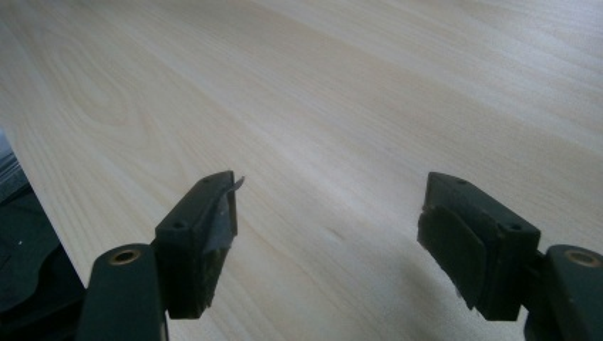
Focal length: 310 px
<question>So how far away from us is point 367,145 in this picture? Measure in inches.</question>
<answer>6.2</answer>
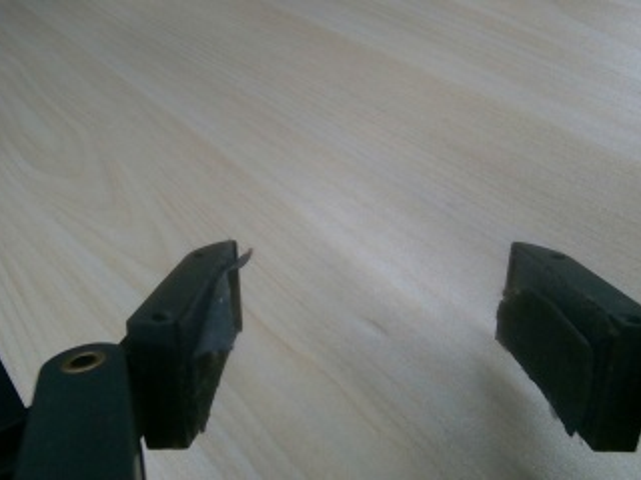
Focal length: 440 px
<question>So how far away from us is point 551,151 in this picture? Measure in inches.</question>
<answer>5.9</answer>
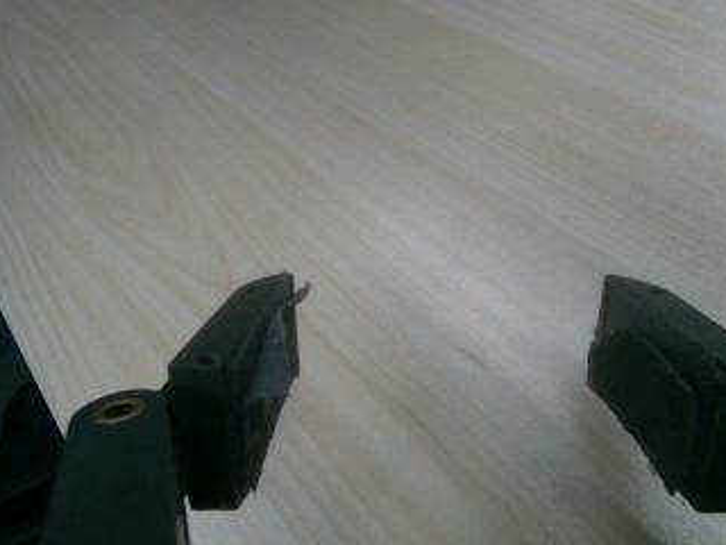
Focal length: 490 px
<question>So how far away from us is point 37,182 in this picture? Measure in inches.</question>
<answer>8.4</answer>
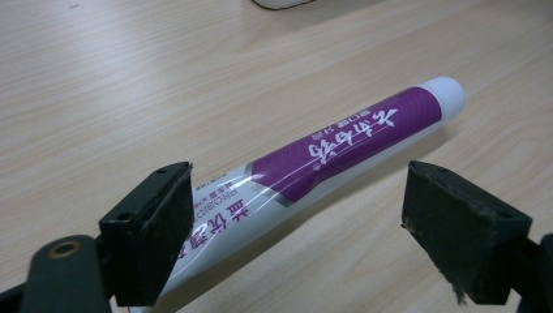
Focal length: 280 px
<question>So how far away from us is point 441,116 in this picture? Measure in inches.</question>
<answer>6.1</answer>
